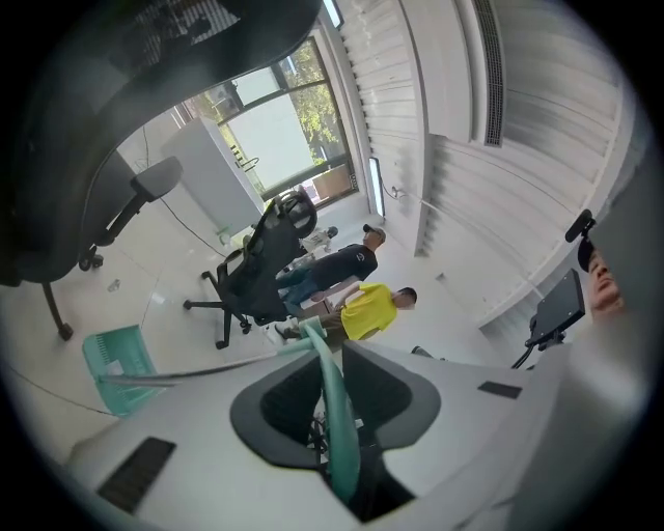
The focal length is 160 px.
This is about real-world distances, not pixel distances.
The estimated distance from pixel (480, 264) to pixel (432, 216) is 1.60 metres.
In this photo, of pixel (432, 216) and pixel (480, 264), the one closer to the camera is pixel (480, 264).
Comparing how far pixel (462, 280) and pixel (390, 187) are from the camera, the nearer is pixel (462, 280).
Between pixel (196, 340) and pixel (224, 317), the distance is 0.37 metres.
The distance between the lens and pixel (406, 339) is 3.45 metres.
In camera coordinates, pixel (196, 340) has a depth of 1.09 metres.
